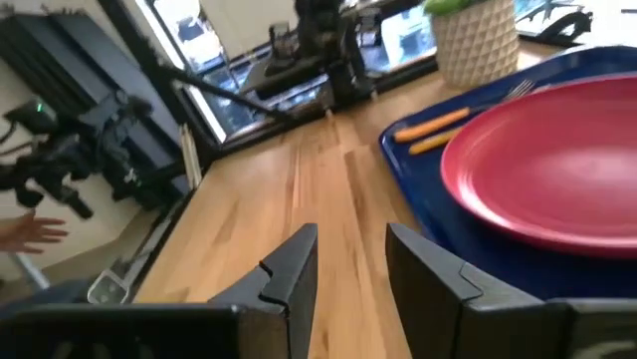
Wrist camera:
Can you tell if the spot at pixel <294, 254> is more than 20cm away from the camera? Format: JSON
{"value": false}
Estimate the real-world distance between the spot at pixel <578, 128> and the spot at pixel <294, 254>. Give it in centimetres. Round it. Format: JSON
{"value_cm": 39}
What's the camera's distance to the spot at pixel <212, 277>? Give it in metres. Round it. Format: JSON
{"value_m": 0.40}
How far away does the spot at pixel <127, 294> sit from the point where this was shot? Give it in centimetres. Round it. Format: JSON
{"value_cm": 44}
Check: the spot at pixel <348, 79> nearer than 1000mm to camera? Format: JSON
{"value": true}
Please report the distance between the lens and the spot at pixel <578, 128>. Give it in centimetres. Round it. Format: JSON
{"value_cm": 34}
